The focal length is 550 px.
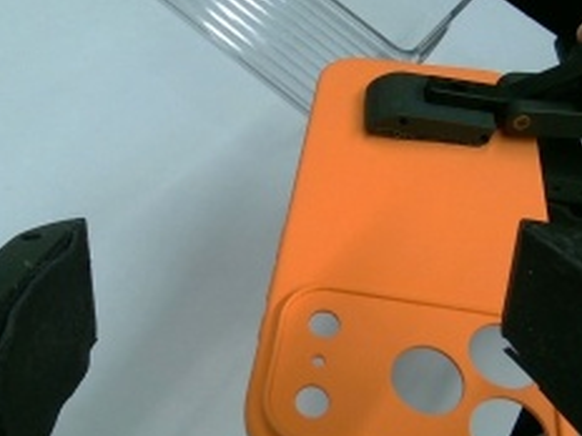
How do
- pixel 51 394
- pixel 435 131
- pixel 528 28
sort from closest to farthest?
pixel 51 394, pixel 435 131, pixel 528 28

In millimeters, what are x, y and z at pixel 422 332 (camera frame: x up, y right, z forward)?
(-28, 32, 133)

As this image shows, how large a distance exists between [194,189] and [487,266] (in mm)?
172

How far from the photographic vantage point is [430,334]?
0.435 feet

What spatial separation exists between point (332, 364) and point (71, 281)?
66mm

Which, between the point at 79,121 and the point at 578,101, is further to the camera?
the point at 79,121

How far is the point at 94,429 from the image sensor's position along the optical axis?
0.689 feet

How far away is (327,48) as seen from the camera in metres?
0.36

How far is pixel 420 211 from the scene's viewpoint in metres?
0.16

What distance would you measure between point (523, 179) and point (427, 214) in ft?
0.11

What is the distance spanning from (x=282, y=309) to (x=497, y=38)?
0.38 meters

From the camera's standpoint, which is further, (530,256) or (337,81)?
(337,81)

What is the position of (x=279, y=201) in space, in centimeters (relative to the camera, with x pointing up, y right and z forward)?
(0.8, -0.6, 29.5)

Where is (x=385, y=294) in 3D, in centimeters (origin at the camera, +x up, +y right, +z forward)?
(-2.0, 2.4, 14.0)

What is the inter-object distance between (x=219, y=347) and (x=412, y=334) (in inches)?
5.18

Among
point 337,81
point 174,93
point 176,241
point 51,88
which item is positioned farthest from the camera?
point 174,93

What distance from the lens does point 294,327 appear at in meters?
0.13

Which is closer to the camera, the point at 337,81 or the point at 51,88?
the point at 337,81

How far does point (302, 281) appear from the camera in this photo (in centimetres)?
14.1

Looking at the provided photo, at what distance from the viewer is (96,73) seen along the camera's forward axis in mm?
299

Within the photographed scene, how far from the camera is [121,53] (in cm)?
31.2

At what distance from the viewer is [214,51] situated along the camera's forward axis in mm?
335

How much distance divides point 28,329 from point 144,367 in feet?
0.55
